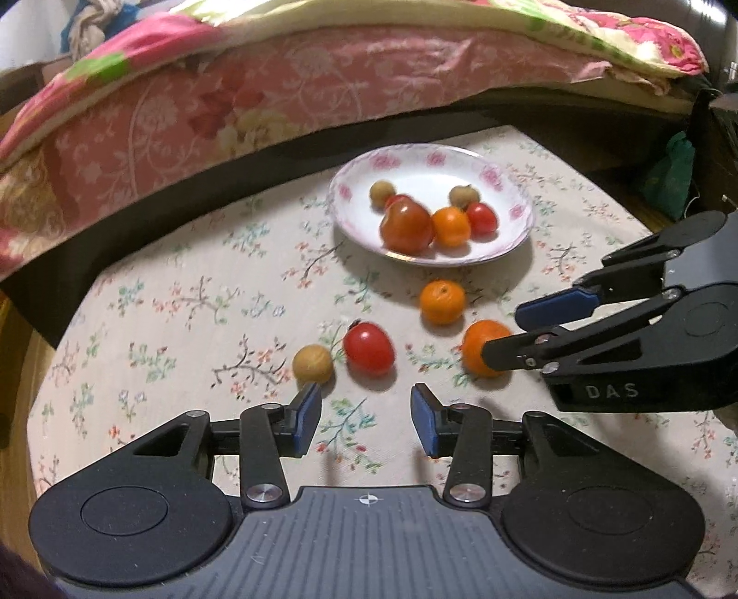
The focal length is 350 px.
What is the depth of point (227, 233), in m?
0.32
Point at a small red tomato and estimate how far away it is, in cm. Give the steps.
Location: (367, 346)
Edge pixels: (344, 336), (393, 361)
Size in the image = √((393 - 344)² + (361 - 336)²) = 55 px
Real size ≈ 3.4 cm
Depth = focal length × real size / size in the image = 350 × 3.4 / 55 = 21.6 cm
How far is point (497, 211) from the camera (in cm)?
30.1
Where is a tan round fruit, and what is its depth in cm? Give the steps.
Location: (311, 362)
Edge pixels: (292, 367), (332, 362)
Size in the image = √((332 - 292)² + (367 - 362)²) = 40 px
Real size ≈ 2.5 cm
Depth = focal length × real size / size in the image = 350 × 2.5 / 40 = 21.9 cm
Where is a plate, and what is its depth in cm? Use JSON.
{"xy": [424, 171], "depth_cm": 34.3}
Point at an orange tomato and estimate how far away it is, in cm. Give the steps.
Location: (442, 298)
Edge pixels: (419, 302), (465, 302)
Size in the image = 465 - 419 = 46 px
Real size ≈ 3.2 cm
Depth = focal length × real size / size in the image = 350 × 3.2 / 46 = 24.3 cm
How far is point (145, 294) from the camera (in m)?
0.27
